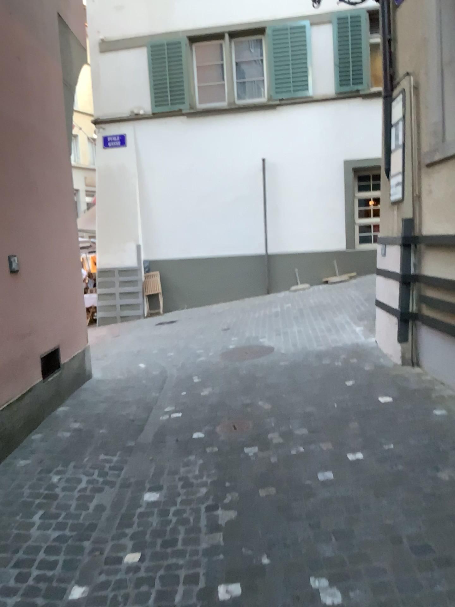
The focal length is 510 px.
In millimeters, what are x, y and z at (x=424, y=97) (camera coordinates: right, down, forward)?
(1689, -1704, 4348)

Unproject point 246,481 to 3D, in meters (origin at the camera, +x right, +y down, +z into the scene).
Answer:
(0.12, 1.13, 3.11)

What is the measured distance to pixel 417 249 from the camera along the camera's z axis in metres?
4.72

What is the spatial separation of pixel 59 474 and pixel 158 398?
1.61 m

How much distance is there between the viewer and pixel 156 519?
109 inches

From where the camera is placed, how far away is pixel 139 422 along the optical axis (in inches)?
167

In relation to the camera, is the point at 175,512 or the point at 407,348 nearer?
the point at 175,512

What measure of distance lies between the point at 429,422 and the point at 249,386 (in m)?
1.78

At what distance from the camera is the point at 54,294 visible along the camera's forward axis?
15.1ft

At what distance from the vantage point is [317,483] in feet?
9.78

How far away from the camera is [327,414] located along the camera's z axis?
4.01 metres

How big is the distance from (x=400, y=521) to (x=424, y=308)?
2.55 m

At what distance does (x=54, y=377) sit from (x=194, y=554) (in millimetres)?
2533

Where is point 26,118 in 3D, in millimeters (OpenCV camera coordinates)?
(-1616, -1437, 4105)

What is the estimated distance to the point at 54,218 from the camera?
4828 millimetres

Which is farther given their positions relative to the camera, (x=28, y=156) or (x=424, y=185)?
(x=424, y=185)

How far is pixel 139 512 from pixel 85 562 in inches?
18.4

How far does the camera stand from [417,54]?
172 inches

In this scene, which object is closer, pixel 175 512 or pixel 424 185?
pixel 175 512

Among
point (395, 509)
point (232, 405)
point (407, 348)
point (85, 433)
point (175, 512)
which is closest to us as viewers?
point (395, 509)

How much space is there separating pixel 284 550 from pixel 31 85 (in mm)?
4036

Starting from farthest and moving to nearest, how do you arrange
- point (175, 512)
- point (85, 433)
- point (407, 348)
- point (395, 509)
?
1. point (407, 348)
2. point (85, 433)
3. point (175, 512)
4. point (395, 509)

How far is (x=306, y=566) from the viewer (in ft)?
7.41
